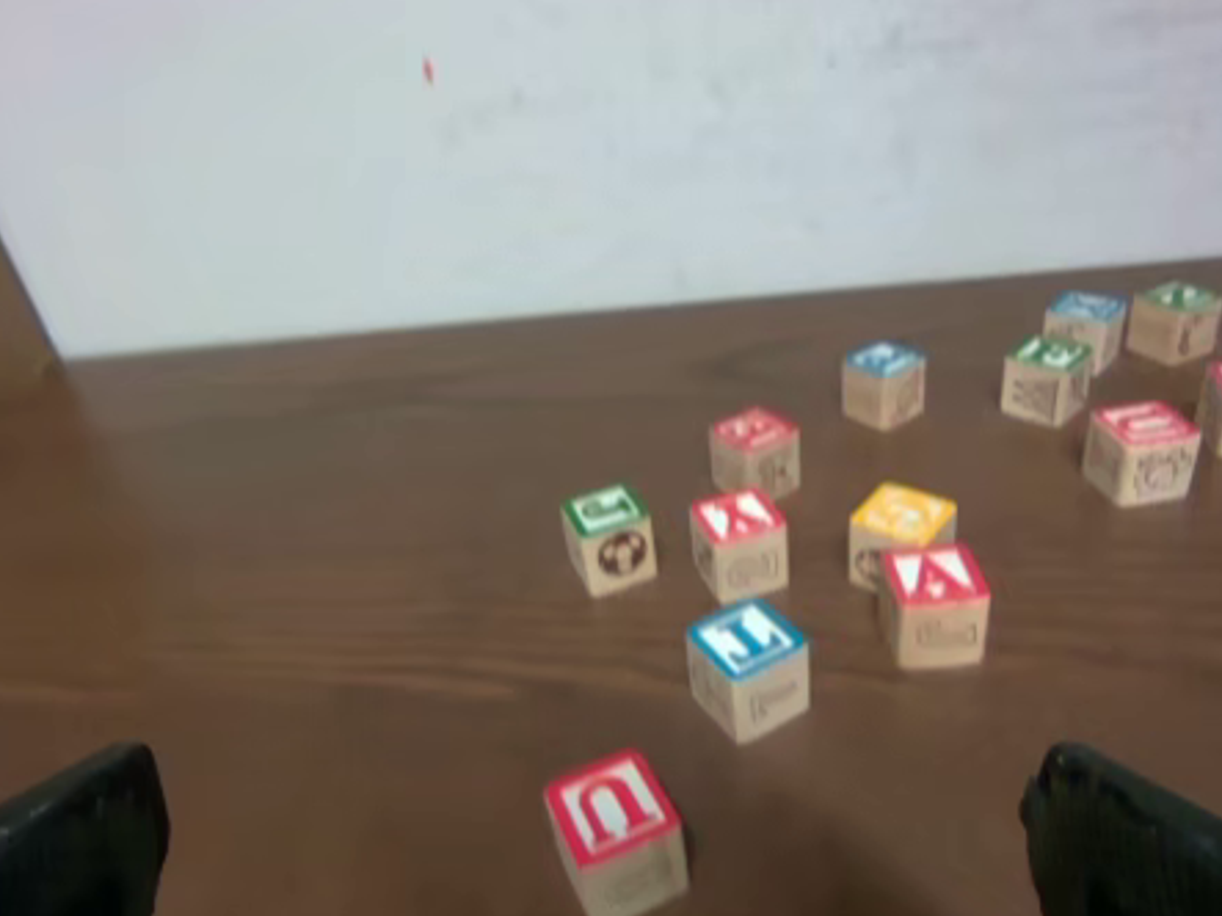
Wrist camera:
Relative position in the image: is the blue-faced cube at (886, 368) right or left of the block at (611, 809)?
right

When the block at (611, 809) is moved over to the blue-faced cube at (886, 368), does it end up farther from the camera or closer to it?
farther

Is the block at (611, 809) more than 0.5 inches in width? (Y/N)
Y

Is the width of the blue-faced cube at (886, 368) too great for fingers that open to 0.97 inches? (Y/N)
Y

